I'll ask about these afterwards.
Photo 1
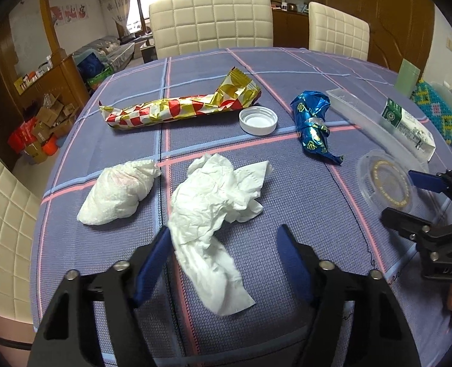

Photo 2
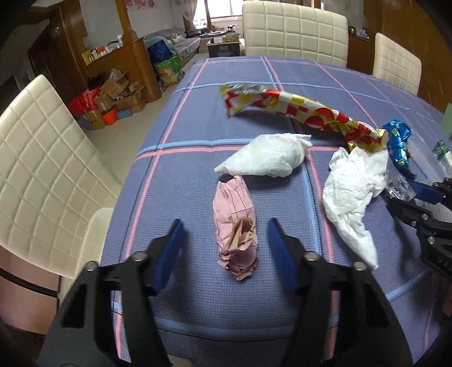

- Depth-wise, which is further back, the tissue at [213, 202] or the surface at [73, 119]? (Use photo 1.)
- The surface at [73, 119].
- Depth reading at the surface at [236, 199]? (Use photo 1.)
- Roughly 114 millimetres.
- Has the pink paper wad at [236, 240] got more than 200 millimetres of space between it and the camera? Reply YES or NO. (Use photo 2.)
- NO.
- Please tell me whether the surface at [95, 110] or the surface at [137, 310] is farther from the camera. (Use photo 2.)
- The surface at [95, 110].
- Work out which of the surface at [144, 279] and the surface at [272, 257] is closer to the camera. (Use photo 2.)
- The surface at [144, 279].
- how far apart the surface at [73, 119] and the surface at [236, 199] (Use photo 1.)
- Roughly 2240 millimetres.
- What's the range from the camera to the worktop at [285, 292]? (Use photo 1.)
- Roughly 99 millimetres.
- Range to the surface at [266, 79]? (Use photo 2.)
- Roughly 281 millimetres.
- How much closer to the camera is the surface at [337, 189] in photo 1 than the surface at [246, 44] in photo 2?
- 312 millimetres.
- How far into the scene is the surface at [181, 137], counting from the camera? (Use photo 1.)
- Roughly 184 millimetres.
